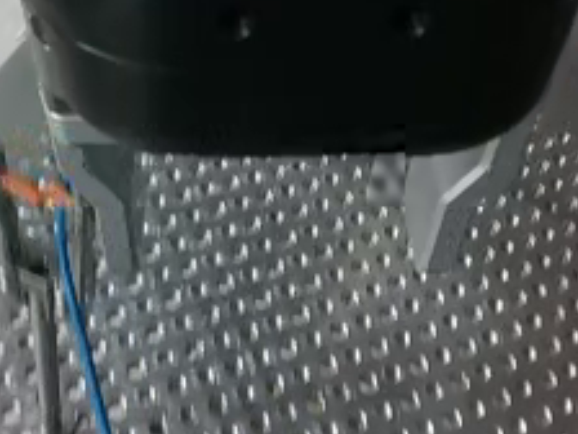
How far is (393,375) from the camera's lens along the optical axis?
0.380m

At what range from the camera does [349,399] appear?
1.198 ft

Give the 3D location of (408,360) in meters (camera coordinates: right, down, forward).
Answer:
(0.057, 0.069, 0.385)

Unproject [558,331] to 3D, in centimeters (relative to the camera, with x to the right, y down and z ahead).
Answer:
(13.5, 5.8, 41.1)

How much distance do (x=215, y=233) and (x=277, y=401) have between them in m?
0.094

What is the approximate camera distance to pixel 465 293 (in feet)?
1.361

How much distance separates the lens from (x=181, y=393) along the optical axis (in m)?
0.352

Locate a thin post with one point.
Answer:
[37,303]

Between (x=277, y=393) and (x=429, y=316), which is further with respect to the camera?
(x=429, y=316)

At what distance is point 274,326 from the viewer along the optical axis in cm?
38.3

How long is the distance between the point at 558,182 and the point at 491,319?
0.115 m

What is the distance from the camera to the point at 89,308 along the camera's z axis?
360 millimetres

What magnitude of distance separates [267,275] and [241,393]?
65 mm

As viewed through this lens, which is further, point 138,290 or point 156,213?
point 156,213

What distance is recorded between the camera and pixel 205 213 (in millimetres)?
408

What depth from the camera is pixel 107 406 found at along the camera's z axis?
0.338 metres

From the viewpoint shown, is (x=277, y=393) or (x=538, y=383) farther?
(x=538, y=383)

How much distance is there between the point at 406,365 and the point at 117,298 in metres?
0.142
